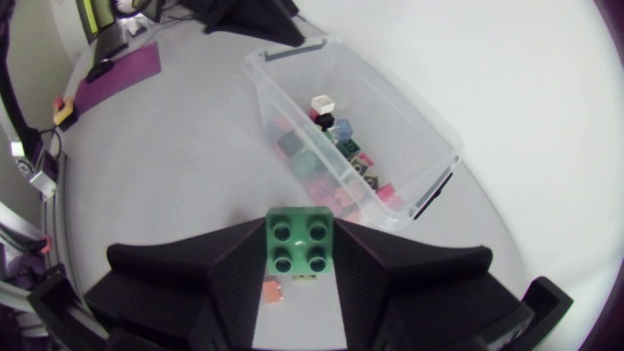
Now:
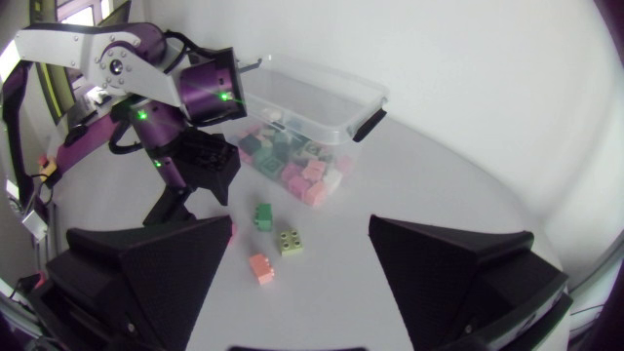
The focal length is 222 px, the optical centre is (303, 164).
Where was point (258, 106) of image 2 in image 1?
[314, 137]
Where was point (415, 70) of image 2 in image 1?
[489, 104]
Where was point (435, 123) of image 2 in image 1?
[485, 164]
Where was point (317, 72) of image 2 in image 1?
[392, 83]
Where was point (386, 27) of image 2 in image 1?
[476, 44]
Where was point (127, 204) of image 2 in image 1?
[141, 174]
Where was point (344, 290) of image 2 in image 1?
[340, 325]
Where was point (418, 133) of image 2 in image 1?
[465, 165]
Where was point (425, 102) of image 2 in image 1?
[485, 140]
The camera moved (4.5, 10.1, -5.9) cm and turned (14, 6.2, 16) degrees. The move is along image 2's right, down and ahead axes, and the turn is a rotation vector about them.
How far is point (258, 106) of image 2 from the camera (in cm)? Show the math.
In image 1: (314, 137)
Lens distortion: small
Corrected for the turn = (314, 137) rotated by (-14, -6.2, -16) degrees = (290, 192)
Parallax in y = 192 − 106 = 86 px
Pixels from centre = 192 − 164 = 28 px
Depth = (focal length × move down − pixels from centre × move ahead) / parallax = (222 × 10.1 − 28 × (-5.9)) / 86 = (2242.2 − (-165.2)) / 86 = 2407.4 / 86 = 28.0 cm
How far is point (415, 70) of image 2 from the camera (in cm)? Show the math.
In image 1: (489, 104)
Lens distortion: too large to triangulate
Depth by eye ≈ 49.5 cm
